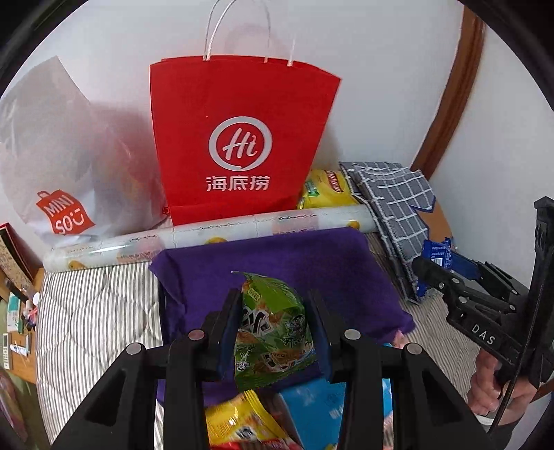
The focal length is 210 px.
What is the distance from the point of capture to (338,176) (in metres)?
0.452

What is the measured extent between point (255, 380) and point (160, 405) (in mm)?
183

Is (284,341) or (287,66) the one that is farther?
(287,66)

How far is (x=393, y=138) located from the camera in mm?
453

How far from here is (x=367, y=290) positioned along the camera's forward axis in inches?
12.47

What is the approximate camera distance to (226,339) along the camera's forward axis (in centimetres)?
8.0

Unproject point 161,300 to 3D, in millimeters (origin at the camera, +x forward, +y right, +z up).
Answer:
(234, -140, -75)

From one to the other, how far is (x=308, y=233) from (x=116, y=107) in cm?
39.7

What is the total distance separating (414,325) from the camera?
11.50 inches

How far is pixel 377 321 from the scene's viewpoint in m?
0.283

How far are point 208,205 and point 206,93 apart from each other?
0.582 ft

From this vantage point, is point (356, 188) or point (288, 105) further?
point (356, 188)

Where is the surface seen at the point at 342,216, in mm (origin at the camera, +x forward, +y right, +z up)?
(368, 125, 44)

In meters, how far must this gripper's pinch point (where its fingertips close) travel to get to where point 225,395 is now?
0.145

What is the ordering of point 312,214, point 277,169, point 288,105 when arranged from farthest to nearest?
point 312,214 → point 277,169 → point 288,105

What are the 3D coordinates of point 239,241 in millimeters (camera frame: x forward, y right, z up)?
(309, -49, 0)

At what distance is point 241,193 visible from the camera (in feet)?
1.064

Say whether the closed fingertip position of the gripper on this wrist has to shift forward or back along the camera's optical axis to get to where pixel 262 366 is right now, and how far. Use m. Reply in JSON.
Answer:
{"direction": "back", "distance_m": 0.027}

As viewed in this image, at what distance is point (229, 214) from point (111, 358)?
0.968ft

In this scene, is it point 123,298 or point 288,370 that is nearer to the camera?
point 288,370

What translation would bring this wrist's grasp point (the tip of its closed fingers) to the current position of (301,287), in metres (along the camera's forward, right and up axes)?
(0.181, 0.042, -0.035)

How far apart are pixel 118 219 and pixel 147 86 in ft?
0.706

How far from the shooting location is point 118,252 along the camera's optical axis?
250 mm

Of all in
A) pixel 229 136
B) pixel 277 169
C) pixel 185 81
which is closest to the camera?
pixel 185 81

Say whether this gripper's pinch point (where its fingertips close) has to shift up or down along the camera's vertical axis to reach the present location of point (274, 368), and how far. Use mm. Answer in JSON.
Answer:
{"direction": "down", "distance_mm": 37}

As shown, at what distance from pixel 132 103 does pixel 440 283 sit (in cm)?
45.6

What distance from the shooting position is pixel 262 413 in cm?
13.9
